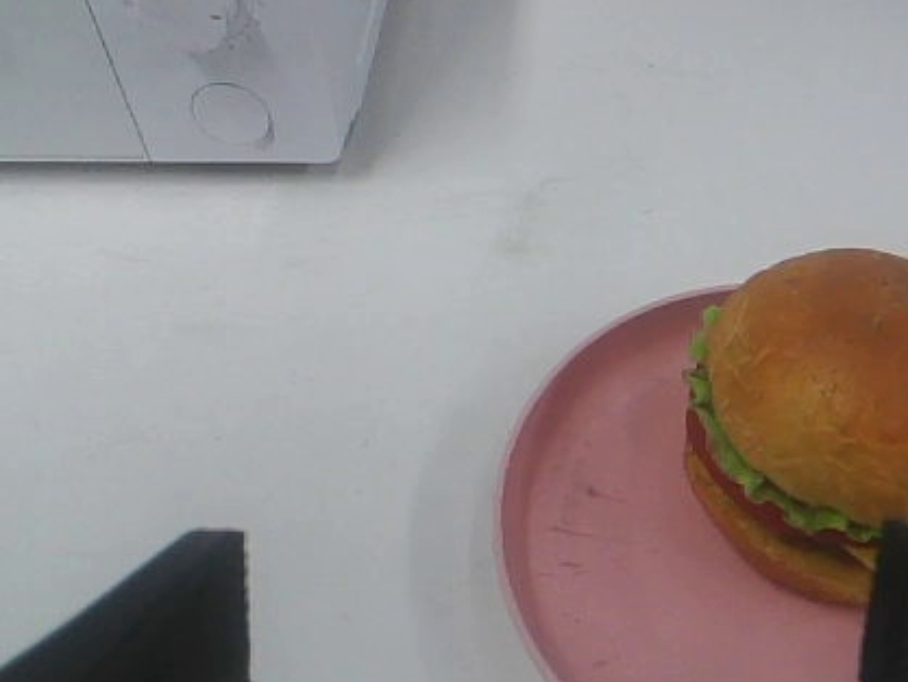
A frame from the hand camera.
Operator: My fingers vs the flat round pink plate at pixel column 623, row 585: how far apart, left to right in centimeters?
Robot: Right: 2.8 centimetres.
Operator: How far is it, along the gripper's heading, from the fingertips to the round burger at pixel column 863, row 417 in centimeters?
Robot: 19.1 centimetres.
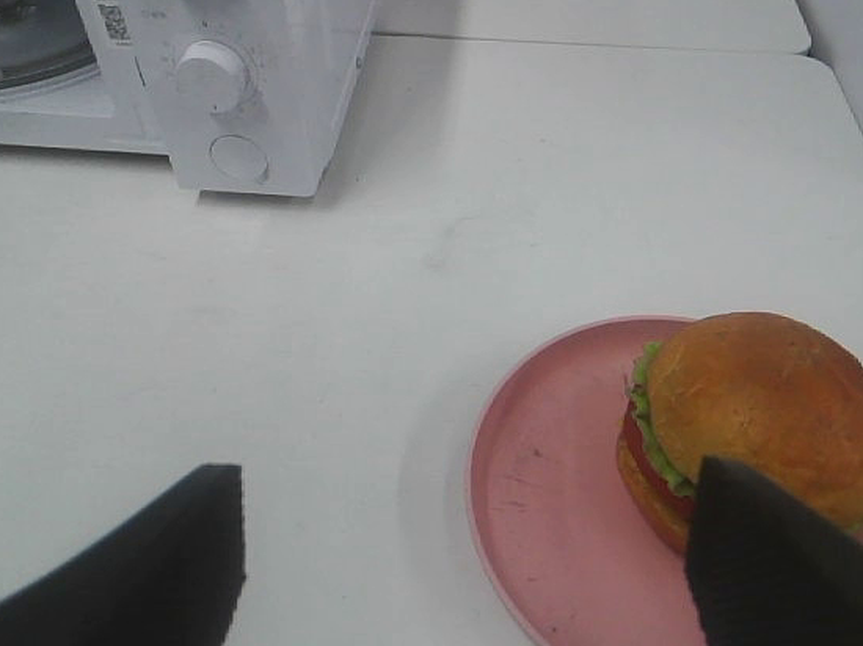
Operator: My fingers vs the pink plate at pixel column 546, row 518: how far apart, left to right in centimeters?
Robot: Right: 4.3 centimetres.
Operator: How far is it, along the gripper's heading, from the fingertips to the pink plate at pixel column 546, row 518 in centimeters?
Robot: 21.8 centimetres.
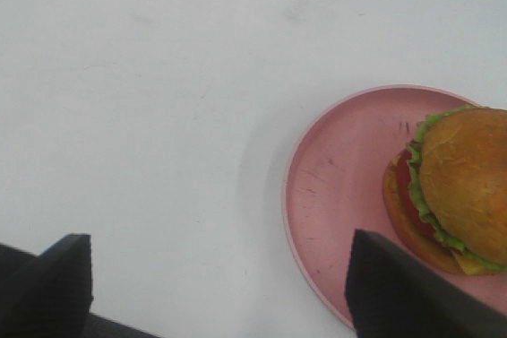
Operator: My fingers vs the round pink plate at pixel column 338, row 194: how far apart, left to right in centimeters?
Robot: Right: 9.6 centimetres.
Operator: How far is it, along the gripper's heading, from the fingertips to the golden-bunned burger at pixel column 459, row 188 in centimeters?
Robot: 14.1 centimetres.
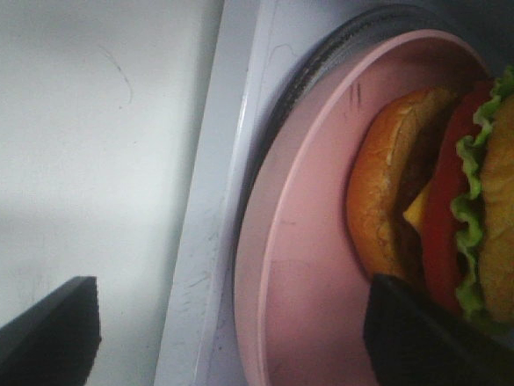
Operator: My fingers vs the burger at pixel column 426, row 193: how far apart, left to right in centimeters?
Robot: Right: 7.5 centimetres.
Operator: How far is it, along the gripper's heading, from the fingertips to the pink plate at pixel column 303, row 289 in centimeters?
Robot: 6.7 centimetres.
